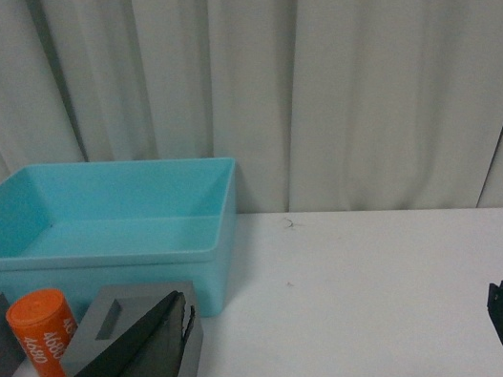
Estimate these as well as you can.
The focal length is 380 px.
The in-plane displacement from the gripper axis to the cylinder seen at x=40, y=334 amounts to 23.3 cm to the left and 19.5 cm down.
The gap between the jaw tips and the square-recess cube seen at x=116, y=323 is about 30.9 cm.
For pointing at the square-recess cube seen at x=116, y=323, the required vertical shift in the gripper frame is down.
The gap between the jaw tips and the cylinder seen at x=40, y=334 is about 34.2 cm.
